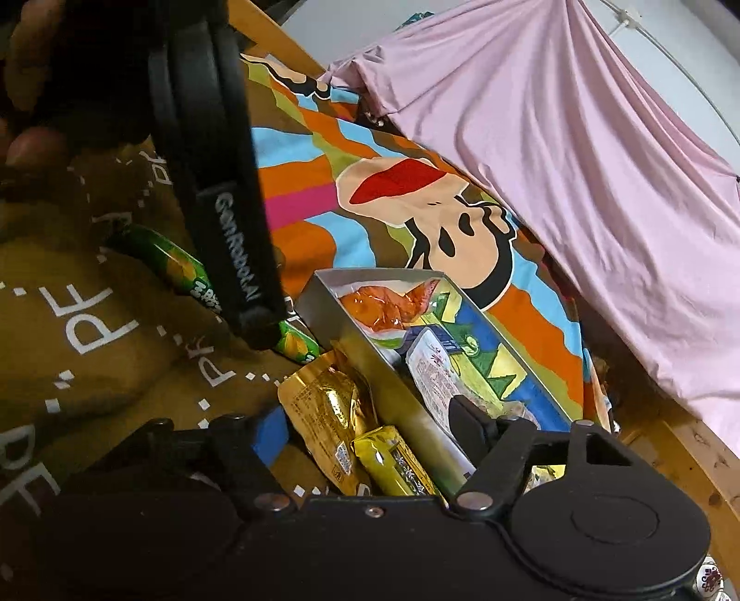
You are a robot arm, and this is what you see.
What is the distance between the camera and the yellow packet at (398, 463)? Say it as you would aloud. (Use 'can't see it' if it's out of view.)
Answer: eighteen centimetres
Point (641, 329): less than 30 centimetres from camera? Return a boolean.
Answer: false
Where in the image can you see the pink cloth? (Use 'can't see it' if it's out of view.)
Answer: (578, 162)
Looking at this photo, what's the depth of the gold packet at (324, 407)? Say it as you would aloud. (Use 'can't see it' if it's out of view.)
Answer: sixteen centimetres
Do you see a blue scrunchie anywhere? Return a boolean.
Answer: false
If I'm looking through this camera, how far away is point (78, 364)? Say it as you would aloud.
Answer: eight centimetres
Which of point (621, 450) or the metal tin at (366, 352) is the shorter distance from the camera? (Use 'can't see it' if it's out of view.)
Answer: point (621, 450)
